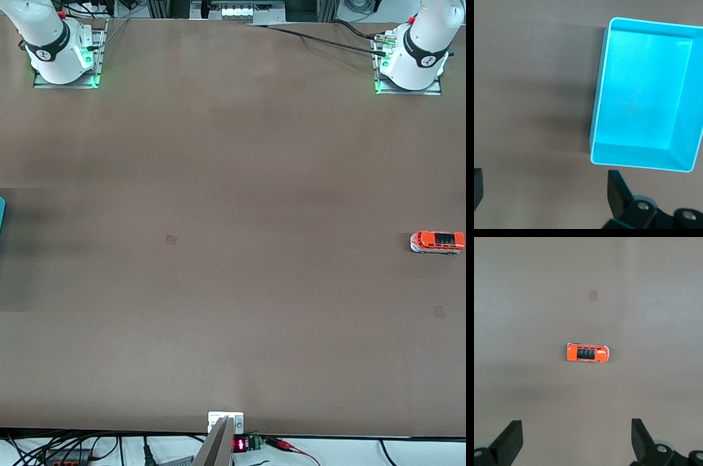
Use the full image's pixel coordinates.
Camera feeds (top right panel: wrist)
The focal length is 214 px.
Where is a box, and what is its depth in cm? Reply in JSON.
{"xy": [639, 97], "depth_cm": 55.2}
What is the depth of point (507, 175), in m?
0.602
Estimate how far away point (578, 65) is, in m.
0.539
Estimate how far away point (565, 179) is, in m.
0.603
